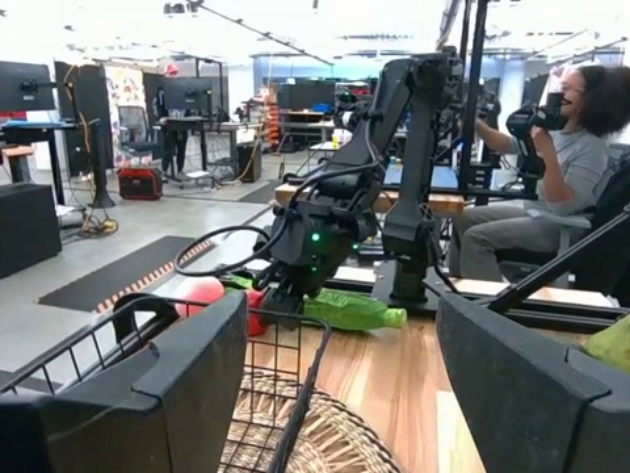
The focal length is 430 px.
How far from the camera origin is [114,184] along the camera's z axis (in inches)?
206.75

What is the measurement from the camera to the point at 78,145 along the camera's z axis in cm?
448.2

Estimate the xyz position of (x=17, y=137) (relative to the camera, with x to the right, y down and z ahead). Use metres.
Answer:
(-2.560, -0.853, 3.618)

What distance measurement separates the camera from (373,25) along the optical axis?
5.033 metres

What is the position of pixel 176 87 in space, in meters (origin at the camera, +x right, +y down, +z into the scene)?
(-1.753, -1.885, 5.368)

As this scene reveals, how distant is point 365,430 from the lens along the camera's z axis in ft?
1.448

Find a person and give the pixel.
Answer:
(559, 145)

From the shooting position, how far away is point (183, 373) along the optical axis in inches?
2.53

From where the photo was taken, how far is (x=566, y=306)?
2.339 ft

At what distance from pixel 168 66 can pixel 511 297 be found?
5640 millimetres

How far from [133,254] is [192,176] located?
2430 millimetres

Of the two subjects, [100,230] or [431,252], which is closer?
[431,252]

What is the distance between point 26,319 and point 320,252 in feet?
8.053

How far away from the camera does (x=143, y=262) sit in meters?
3.226

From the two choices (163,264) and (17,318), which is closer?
(17,318)

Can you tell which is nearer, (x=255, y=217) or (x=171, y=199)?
(x=255, y=217)

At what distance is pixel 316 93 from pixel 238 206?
5.884 feet

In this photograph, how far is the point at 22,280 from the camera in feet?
9.430
